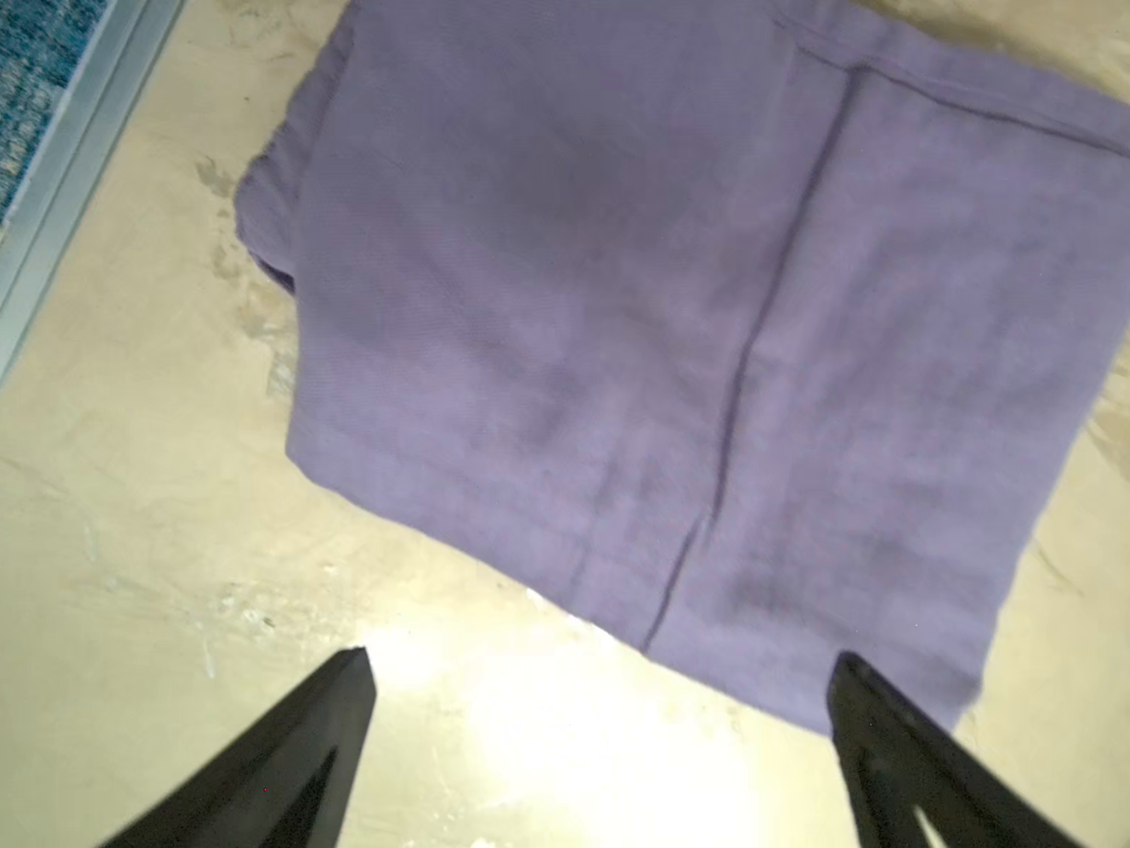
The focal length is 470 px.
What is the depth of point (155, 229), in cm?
18.8
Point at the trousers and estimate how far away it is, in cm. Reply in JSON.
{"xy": [679, 331], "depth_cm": 18.8}
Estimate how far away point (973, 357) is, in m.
0.182
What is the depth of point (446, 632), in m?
0.205
